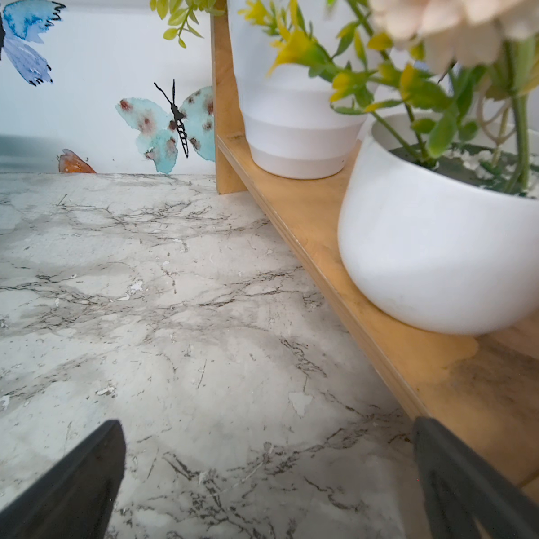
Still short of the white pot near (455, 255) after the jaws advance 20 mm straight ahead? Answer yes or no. Yes
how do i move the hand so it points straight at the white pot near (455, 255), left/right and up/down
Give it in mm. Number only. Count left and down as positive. -75, -39
